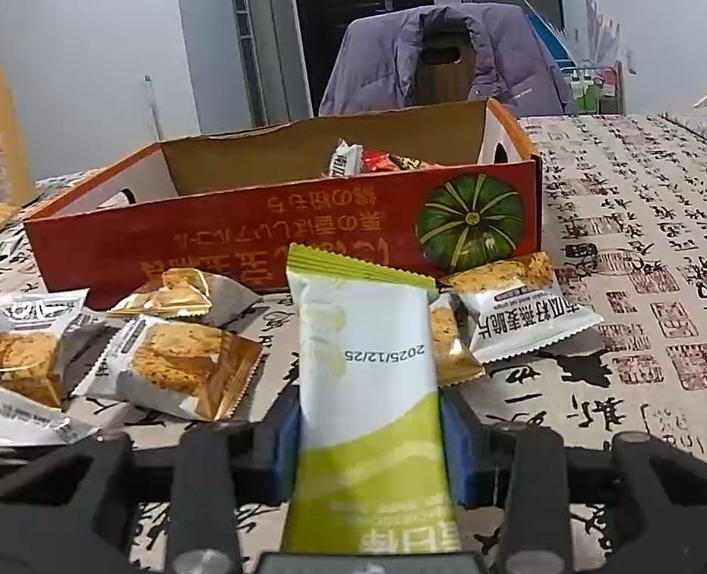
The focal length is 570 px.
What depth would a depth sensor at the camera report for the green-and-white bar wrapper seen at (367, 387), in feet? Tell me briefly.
It's about 0.5 feet away.

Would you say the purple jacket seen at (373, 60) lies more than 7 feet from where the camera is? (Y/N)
N.

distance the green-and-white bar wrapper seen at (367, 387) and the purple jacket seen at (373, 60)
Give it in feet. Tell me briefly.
Best guess: 4.1 feet.

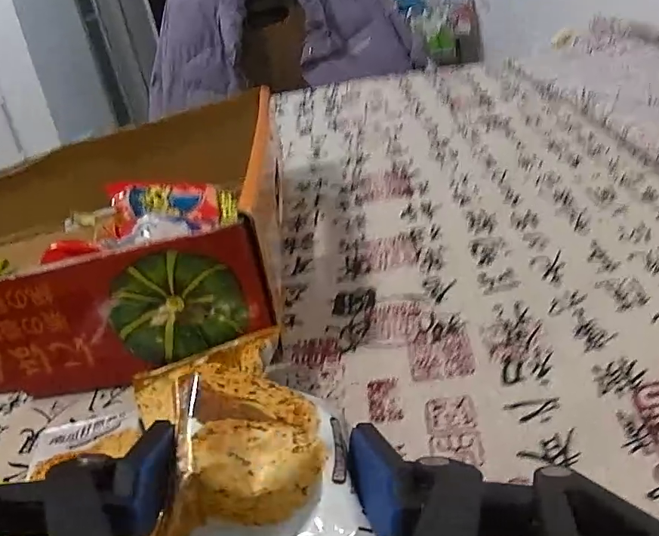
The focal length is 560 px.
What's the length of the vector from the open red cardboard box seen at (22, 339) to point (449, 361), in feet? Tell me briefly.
About 0.6 feet apart.

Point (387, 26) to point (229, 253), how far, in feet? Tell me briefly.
I get 3.5 feet.

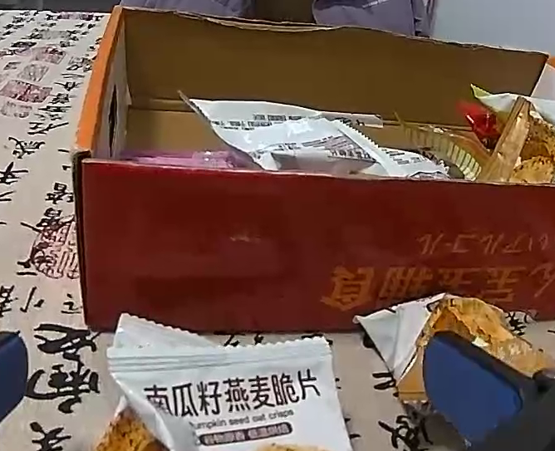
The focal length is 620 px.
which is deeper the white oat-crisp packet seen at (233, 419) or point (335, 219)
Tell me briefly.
The farther one is point (335, 219).

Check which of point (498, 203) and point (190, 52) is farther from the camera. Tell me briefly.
Point (190, 52) is more distant.

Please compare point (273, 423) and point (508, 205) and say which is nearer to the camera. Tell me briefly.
That would be point (273, 423).

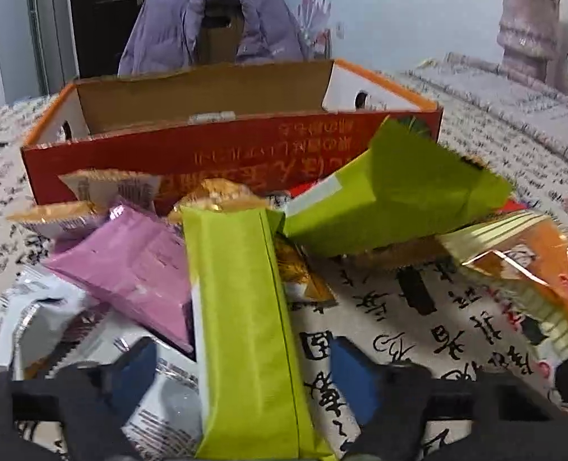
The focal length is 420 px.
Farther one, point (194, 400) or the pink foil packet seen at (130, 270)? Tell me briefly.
Farther: the pink foil packet seen at (130, 270)

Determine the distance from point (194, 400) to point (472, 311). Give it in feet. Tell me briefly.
Approximately 0.5 feet.

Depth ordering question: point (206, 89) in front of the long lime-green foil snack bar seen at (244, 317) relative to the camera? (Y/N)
N.

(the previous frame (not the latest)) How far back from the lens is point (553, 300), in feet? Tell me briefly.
Roughly 0.8 feet from the viewpoint.

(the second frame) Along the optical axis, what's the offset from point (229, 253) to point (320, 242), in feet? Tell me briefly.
Roughly 0.4 feet.

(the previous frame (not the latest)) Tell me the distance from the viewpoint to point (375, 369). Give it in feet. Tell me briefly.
0.7 feet, roughly.

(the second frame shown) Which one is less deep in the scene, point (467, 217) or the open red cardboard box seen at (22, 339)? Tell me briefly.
Pretty sure it's the open red cardboard box seen at (22, 339).

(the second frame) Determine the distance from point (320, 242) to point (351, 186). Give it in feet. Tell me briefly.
Estimated: 0.3 feet.

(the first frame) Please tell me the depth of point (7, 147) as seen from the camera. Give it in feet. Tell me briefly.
About 2.2 feet from the camera.

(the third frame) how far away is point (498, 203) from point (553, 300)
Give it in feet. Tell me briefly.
roughly 0.2 feet

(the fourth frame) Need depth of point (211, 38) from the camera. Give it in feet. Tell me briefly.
Looks like 3.9 feet.

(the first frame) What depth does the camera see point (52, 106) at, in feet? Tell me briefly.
Depth: 9.4 feet.

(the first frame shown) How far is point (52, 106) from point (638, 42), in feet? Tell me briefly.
Looks like 9.9 feet.

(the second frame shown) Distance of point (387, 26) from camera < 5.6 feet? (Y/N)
Y.

